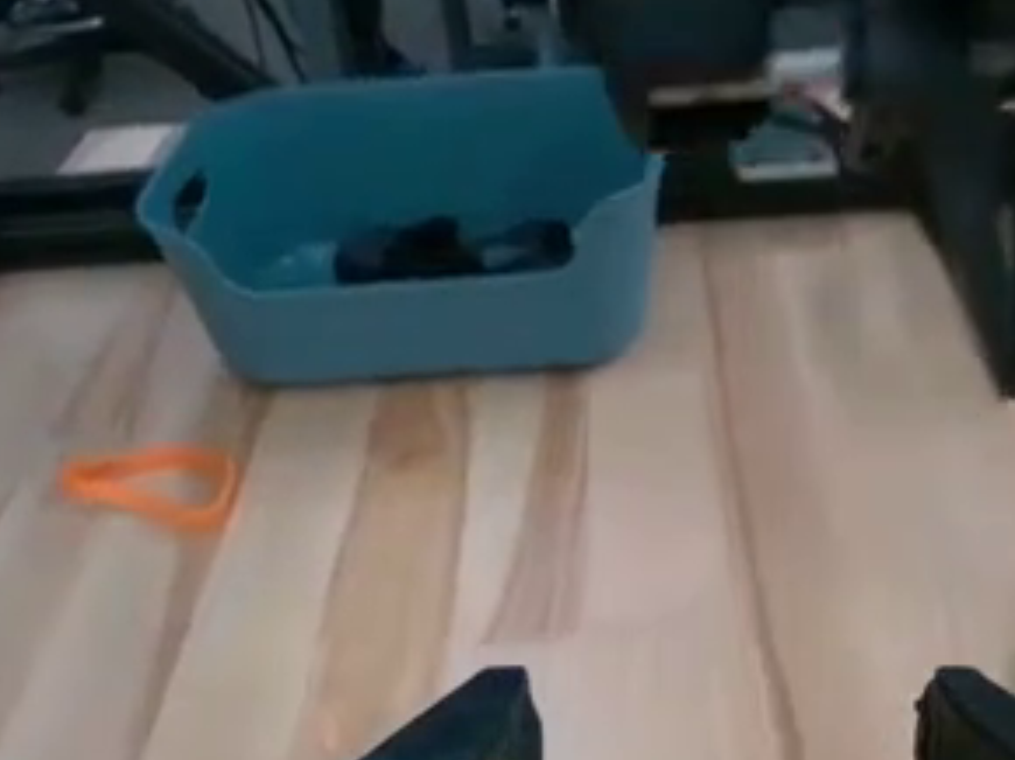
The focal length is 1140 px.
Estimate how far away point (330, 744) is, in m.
0.332
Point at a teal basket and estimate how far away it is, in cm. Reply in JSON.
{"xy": [313, 166], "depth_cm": 53.4}
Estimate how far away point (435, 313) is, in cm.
44.5
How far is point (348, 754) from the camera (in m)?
0.328
